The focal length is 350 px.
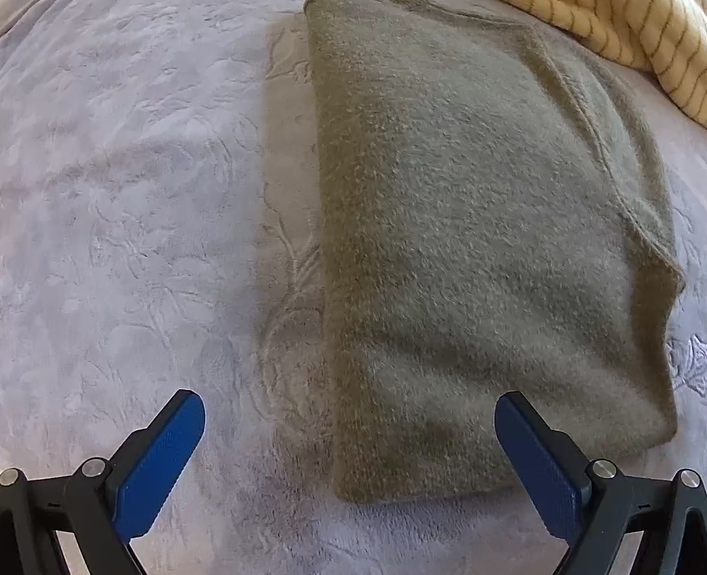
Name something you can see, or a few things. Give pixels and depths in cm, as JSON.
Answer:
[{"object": "lilac embossed bedspread", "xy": [78, 200], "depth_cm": 18.0}, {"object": "olive-green fleece garment", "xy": [482, 221], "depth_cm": 12.6}]

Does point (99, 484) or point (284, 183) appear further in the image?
point (284, 183)

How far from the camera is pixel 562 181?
0.133 m

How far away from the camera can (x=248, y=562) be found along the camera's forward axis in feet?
0.451

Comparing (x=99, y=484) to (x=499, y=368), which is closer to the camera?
(x=99, y=484)

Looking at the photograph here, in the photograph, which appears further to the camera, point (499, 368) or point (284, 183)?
point (284, 183)

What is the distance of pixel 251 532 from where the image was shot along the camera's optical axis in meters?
0.143

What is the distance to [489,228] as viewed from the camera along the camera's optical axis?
12.6cm

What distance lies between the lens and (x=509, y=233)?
0.417ft

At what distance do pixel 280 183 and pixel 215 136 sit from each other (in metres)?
0.056

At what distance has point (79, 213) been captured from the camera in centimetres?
17.8

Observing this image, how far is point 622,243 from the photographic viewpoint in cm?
13.4

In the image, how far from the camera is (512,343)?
12.2 centimetres

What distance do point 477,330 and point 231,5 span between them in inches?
11.59

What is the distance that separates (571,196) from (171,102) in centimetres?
24.4

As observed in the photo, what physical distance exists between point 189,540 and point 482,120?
25.8 centimetres

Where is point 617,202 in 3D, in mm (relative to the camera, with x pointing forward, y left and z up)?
(133, -130, 42)

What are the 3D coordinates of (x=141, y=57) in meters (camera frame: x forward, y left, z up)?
(0.197, 0.168, 0.186)
